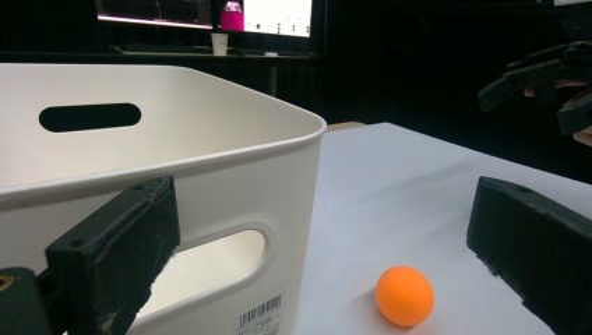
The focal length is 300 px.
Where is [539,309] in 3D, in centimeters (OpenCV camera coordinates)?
(5.2, 3.0, 6.5)

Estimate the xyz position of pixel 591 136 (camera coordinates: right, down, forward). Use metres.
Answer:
(0.307, -0.033, 0.313)

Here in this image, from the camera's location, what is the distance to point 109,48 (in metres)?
1.28

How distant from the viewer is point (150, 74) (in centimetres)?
31.6

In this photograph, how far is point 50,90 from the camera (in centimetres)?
27.8

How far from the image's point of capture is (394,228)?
1.114 ft

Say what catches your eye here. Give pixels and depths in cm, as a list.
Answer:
- ball (405, 295): 20.6 cm

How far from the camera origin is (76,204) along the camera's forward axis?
0.09 m

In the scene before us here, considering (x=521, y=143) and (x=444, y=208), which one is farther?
(x=521, y=143)

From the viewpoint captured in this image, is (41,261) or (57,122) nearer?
(41,261)

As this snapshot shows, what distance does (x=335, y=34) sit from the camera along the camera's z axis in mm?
1619

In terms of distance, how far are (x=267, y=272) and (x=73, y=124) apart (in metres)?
1.47

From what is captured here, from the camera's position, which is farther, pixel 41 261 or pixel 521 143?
pixel 521 143

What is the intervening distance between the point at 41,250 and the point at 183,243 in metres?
0.04

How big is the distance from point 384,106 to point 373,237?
1.22 metres

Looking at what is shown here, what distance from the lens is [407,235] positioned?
328 millimetres

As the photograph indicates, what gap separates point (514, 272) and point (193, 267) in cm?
24.3

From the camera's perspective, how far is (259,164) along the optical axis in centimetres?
12.3
